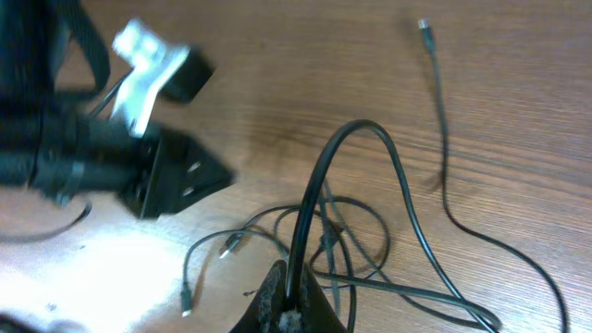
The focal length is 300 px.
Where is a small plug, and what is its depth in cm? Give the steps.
Pixel: (424, 23)
Edge pixels: (422, 18), (433, 53)
Size in pixels = √((433 - 422)² + (53 - 18)²) = 37 px
Real size ≈ 3.6 cm
Depth = focal length × real size / size in pixels = 300 × 3.6 / 37 = 29.2 cm
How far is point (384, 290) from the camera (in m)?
0.282
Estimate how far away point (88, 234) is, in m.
0.400
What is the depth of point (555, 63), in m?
0.252
